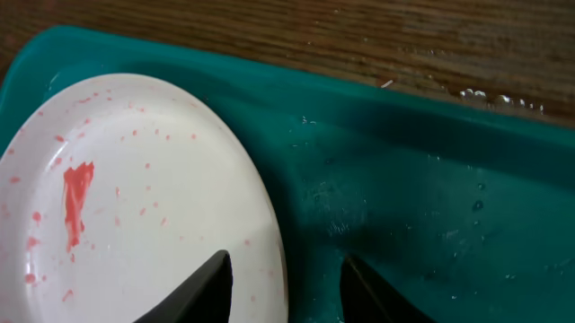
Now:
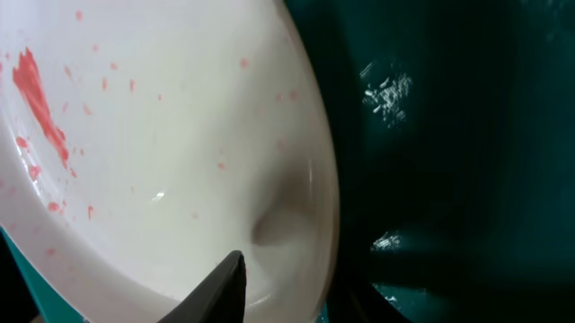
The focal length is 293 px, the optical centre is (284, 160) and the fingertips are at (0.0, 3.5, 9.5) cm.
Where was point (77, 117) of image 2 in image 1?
[104, 222]
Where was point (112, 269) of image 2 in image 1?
out of view
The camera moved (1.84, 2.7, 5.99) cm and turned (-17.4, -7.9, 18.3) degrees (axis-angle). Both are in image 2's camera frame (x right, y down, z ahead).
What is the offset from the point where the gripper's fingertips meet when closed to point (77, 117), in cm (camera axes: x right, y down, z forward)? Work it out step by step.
Match in image 1: (104, 222)
Lens distortion: small
Without the rotation = (104, 222) rotated by (17.4, 7.9, -18.3) degrees = (173, 174)
Shift in x = 173 - 77 = 96 px
Pixels from centre = 173 - 284 = -111 px
Depth = (focal length · move right - pixels from centre · move ahead) / shift = (293 · 1.84 - (-111) · 5.99) / 96 = (539.12 - (-664.89)) / 96 = 1204.01 / 96 = 12.5 cm
Right of the camera ≈ -9.0 cm
Down from the camera ≈ -1.8 cm
From the fingertips = (right, down, depth) - fingertips = (-9.0, -1.8, 12.5) - (0.0, 3.5, 9.5) = (-9.0, -5.3, 3.0) cm
Would the fingertips close on that exact spot? no
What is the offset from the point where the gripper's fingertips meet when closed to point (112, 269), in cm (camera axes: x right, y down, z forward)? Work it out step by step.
Match in image 1: out of view, so can't triangulate
Depth by eye ≈ 13.8 cm
Right of the camera = (x - centre x) · depth / focal length = (112 - 284) · 13.8 / 293 = -8.1 cm
Down from the camera = (y - centre y) · depth / focal length = (269 - 160) · 13.8 / 293 = 5.1 cm
From the fingertips = (right, down, depth) - fingertips = (-8.1, 5.1, 13.8) - (0.0, 3.5, 9.5) = (-8.1, 1.6, 4.3) cm
Would the fingertips close on that exact spot? no
